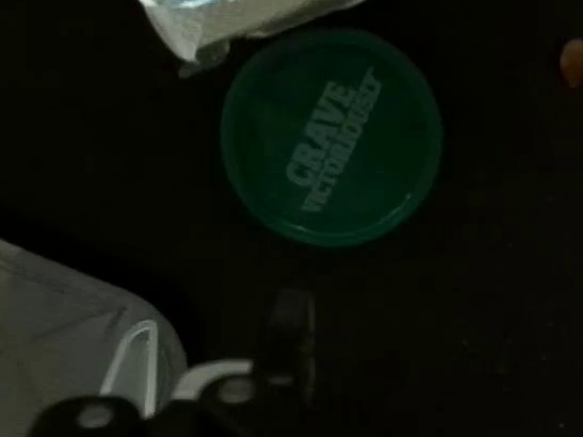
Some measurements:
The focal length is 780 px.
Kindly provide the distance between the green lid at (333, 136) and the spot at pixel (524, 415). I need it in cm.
15.0 cm

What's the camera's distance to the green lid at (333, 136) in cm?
31.1 cm

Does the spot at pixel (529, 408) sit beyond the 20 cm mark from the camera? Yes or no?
yes

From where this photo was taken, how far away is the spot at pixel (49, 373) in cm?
33.2 cm

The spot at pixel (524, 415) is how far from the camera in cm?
33.6 cm

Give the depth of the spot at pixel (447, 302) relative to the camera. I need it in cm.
32.8 cm

